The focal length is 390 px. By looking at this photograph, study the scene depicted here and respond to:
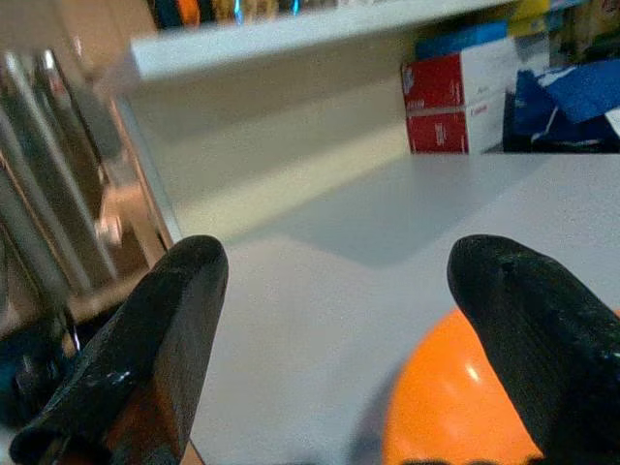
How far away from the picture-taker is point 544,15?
813 millimetres

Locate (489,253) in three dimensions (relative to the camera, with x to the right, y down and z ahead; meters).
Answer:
(0.040, 0.005, 0.086)

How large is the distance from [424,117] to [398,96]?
0.264 feet

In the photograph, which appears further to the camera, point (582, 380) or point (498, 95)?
point (498, 95)

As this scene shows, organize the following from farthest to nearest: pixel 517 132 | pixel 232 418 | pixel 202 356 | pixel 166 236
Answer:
pixel 517 132, pixel 166 236, pixel 232 418, pixel 202 356

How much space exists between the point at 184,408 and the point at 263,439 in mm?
233

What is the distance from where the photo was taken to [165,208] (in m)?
0.663

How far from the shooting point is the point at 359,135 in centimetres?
87.4

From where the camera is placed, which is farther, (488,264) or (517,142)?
(517,142)

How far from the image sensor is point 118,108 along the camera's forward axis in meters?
0.605

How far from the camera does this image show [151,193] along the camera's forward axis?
0.650m

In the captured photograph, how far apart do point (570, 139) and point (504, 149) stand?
0.146m

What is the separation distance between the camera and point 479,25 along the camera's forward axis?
2.648 ft

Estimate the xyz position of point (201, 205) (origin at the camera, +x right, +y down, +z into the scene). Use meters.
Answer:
(-0.193, -0.042, 0.699)

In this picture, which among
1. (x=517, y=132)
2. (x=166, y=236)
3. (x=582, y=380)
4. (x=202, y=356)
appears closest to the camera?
(x=582, y=380)

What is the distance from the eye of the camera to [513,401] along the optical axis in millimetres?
80

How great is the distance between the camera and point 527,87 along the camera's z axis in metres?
0.802

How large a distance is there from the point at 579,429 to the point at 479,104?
0.878 m

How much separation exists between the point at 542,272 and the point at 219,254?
0.231 feet

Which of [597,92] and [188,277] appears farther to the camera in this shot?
[597,92]

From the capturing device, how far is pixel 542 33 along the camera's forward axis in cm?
90.8

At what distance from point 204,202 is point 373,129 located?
42.0cm

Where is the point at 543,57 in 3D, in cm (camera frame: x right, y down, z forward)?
(55.4, -40.7, 92.6)
